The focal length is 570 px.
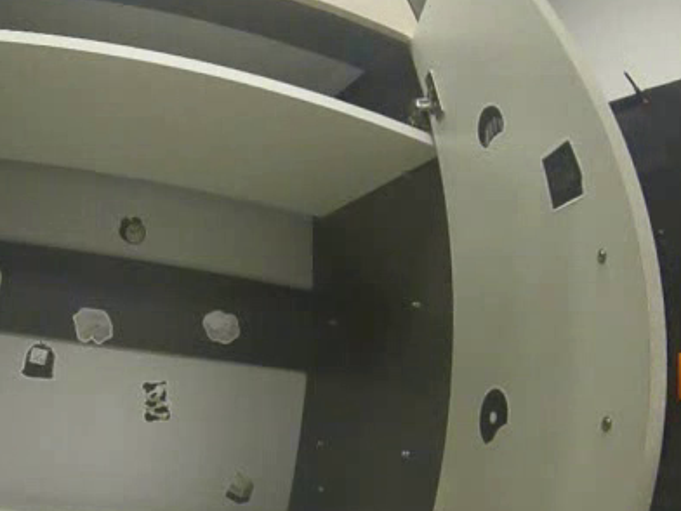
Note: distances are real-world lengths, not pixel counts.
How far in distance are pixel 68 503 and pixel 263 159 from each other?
491mm

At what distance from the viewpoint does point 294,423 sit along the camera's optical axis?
68.7 centimetres

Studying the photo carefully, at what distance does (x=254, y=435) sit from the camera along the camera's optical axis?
25.62 inches

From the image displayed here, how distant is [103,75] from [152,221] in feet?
0.803

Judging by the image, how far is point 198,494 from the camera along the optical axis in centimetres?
59.4

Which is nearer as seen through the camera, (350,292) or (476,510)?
(476,510)

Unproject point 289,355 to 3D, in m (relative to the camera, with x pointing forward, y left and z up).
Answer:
(0.700, 0.064, -0.142)

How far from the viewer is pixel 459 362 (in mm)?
491

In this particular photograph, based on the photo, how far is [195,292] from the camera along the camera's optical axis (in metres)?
0.644

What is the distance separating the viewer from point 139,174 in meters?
0.639

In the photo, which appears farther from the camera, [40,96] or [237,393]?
[237,393]

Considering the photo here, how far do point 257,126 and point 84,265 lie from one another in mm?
264

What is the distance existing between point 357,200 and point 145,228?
0.880ft

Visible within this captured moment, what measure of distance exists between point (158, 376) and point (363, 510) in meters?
0.290

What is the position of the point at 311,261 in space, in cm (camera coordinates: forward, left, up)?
(76.2, 4.0, -1.0)

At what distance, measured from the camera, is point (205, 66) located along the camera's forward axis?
0.469m

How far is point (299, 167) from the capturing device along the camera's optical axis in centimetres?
63.8

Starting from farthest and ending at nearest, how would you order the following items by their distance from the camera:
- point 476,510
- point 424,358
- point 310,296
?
point 310,296 → point 424,358 → point 476,510

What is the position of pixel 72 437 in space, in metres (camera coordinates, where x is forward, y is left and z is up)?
(0.520, 0.283, -0.226)

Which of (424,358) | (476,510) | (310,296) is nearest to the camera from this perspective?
(476,510)

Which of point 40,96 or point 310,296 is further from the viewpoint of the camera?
point 310,296

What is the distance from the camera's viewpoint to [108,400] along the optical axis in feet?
1.816

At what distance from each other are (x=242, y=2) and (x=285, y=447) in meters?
0.601
